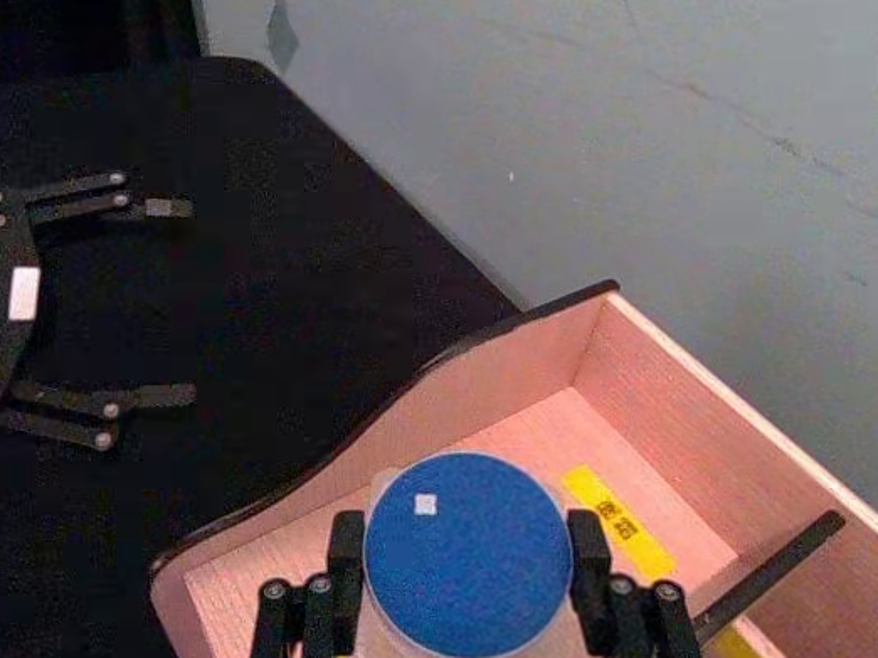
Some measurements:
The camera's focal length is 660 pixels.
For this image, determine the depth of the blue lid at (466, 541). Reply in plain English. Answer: From the viewpoint of this photo, the blue lid at (466, 541) is 15.1 cm away.
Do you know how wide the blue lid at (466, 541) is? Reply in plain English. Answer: A grasp on the blue lid at (466, 541) requires a jaw opening of about 4.6 cm.
